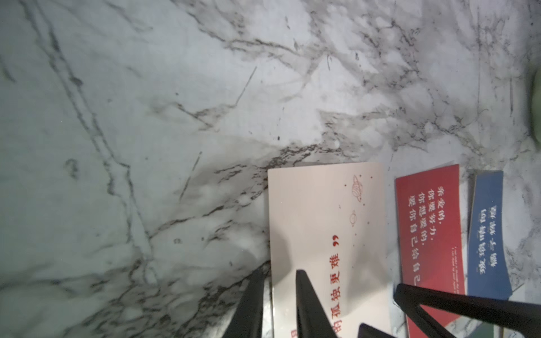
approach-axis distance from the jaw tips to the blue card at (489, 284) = 0.07 meters
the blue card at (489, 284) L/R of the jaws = right
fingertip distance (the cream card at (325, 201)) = 0.05 meters
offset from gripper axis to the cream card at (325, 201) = right by 0.03 meters, up by 0.03 meters
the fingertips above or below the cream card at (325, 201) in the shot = below
